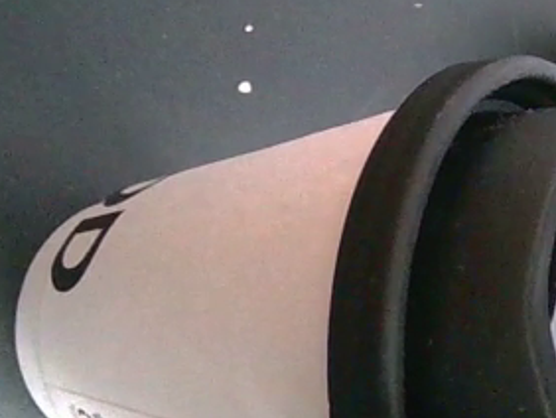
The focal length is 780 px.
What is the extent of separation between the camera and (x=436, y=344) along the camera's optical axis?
3.47 inches

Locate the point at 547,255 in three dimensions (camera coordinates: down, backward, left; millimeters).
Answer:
(5, -85, -31)

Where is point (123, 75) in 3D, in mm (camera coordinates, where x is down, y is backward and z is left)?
(-32, -196, 37)

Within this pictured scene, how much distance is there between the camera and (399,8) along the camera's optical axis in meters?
0.28

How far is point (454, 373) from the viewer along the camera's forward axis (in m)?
0.09

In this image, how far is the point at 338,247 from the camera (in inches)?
3.96

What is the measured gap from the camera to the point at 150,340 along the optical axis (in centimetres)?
12.8

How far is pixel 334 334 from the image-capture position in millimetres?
90

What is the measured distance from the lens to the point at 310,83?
0.24m

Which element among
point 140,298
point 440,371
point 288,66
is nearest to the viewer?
point 440,371

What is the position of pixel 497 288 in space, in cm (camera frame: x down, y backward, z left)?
(0.9, -8.5, -2.5)

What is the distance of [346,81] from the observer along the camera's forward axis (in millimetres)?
258

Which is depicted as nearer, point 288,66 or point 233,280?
point 233,280

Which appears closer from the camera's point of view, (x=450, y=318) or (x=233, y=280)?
(x=450, y=318)

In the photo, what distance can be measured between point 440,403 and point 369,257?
1.9 centimetres

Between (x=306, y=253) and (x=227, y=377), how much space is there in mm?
22

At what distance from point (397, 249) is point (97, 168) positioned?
0.12 m

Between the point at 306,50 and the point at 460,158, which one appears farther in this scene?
the point at 306,50

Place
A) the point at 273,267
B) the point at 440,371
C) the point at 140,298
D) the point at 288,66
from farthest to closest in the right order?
the point at 288,66, the point at 140,298, the point at 273,267, the point at 440,371

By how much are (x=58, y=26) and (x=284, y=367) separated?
11.5 cm

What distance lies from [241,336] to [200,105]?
11.3 cm

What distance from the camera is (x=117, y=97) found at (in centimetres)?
19.4
